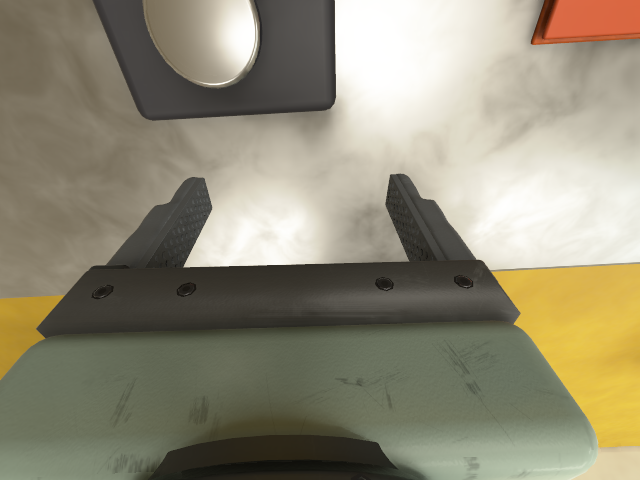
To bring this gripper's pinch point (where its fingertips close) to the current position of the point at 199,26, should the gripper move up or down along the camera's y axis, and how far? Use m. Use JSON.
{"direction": "up", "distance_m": 0.096}

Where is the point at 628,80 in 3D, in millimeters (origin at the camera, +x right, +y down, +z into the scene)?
(273, -141, 250)

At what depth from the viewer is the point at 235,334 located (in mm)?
61

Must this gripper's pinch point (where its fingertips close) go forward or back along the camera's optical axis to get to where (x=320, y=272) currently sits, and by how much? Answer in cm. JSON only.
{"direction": "back", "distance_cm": 8.5}

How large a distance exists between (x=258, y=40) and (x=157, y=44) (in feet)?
0.196

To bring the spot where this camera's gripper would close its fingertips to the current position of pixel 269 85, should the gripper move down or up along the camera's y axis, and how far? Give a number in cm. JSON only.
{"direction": "up", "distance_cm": 8.9}

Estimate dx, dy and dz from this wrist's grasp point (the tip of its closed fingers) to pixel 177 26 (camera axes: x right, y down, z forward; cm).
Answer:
(-7.0, -9.5, 0.2)

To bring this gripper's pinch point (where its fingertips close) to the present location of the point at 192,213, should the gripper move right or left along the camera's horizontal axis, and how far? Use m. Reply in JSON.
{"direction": "left", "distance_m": 0.050}

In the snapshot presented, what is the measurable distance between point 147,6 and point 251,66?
0.060 meters

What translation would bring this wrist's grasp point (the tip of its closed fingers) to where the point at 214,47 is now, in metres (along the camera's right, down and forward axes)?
(-0.051, -0.088, 0.008)

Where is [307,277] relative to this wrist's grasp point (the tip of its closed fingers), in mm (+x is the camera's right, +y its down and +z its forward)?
(9, 38, -86)

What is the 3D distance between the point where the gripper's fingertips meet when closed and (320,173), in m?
0.142

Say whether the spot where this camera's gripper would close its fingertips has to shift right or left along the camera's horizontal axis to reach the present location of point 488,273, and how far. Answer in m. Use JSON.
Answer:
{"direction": "right", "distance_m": 0.057}

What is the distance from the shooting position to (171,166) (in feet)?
0.940

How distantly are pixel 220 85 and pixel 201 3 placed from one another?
4.1cm

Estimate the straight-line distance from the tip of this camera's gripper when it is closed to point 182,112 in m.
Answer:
0.136

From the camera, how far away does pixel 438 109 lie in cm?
26.1

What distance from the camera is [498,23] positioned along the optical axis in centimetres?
22.3

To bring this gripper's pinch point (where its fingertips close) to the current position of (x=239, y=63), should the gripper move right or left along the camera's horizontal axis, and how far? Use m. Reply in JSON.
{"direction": "left", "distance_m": 0.038}

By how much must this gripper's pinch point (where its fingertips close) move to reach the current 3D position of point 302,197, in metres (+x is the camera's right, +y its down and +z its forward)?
(-0.007, -0.019, 0.151)
